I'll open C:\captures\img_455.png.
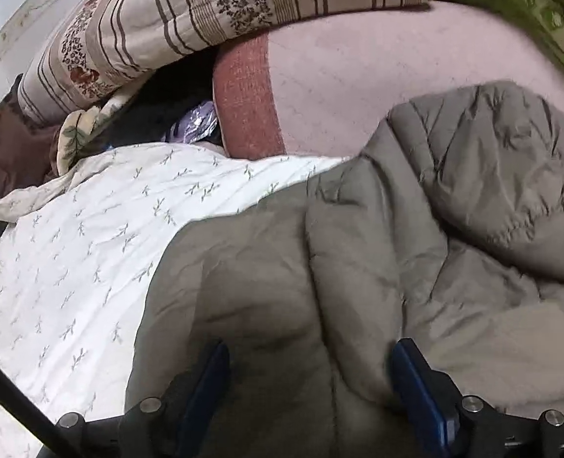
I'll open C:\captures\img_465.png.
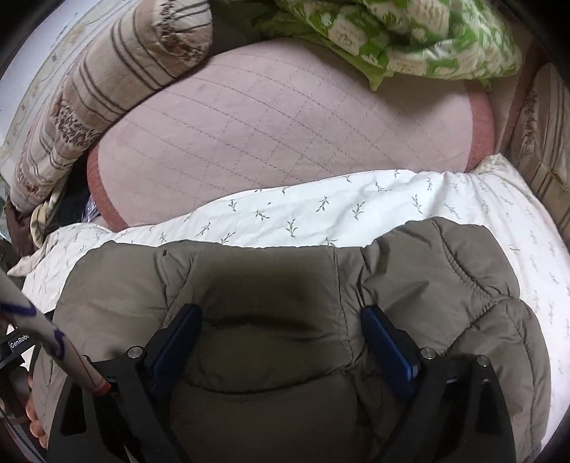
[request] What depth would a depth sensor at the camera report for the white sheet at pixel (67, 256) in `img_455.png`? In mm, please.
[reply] 332 millimetres
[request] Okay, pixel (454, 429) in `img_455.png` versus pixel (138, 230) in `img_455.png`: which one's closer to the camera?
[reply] pixel (454, 429) in `img_455.png`
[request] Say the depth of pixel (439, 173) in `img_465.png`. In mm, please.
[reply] 254 millimetres
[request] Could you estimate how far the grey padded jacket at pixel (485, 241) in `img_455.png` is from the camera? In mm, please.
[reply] 121 millimetres
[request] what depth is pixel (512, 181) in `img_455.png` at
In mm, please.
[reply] 115 millimetres
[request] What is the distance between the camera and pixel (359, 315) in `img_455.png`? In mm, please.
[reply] 113 millimetres
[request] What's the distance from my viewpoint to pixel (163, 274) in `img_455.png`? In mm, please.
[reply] 191 millimetres
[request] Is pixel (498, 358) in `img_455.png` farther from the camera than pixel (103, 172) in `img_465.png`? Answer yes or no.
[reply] no
